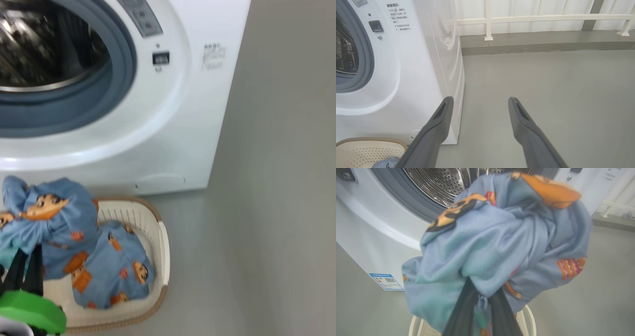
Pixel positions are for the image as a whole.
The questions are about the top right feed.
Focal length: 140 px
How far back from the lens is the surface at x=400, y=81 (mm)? Approximately 320 mm.
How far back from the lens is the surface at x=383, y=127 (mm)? Approximately 431 mm.
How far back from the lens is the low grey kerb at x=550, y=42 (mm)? Approximately 1108 mm.
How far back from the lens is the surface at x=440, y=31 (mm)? Approximately 364 mm.
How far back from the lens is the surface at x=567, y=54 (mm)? Approximately 1087 mm.
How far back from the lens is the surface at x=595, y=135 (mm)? Approximately 562 mm.
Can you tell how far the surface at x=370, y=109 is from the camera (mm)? Approximately 384 mm.
